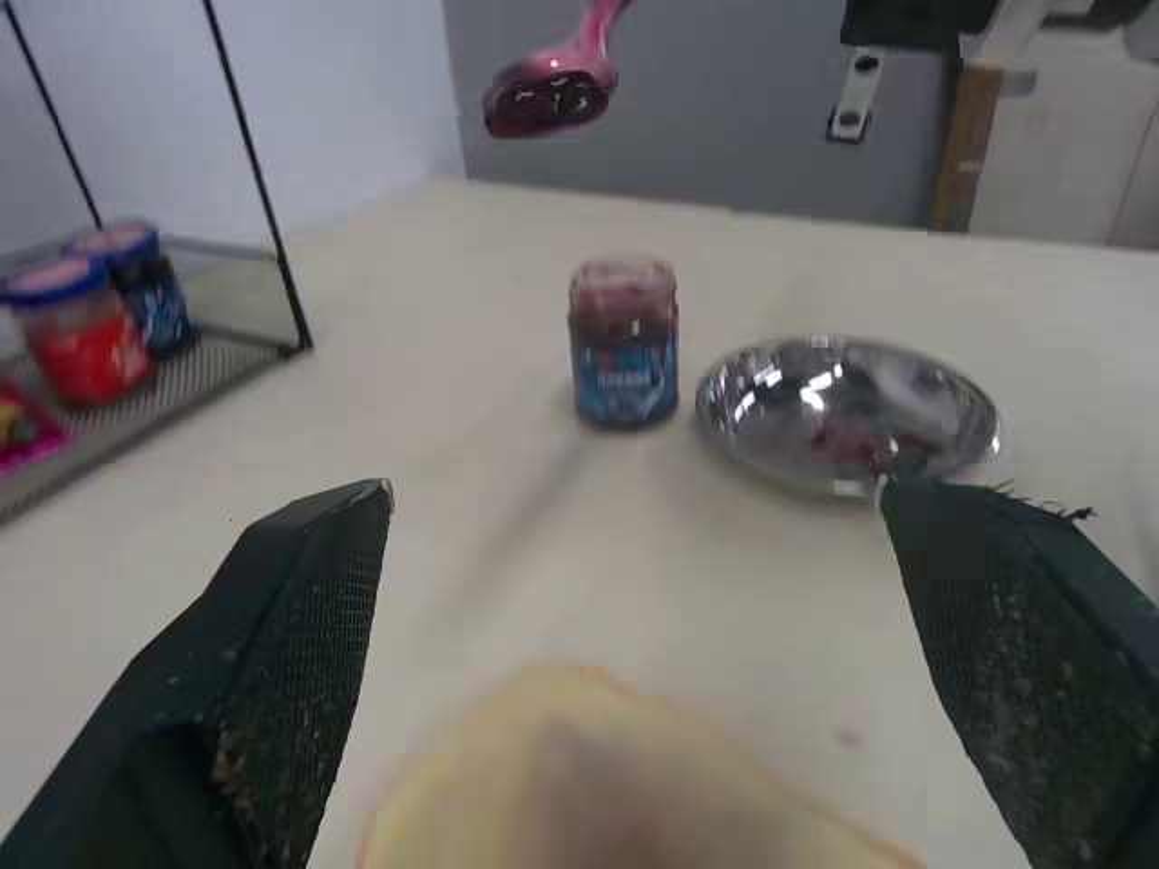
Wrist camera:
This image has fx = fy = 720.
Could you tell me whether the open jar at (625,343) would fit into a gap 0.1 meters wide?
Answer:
yep
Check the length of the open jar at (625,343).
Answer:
0.087 meters
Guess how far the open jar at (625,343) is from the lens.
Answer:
0.344 meters
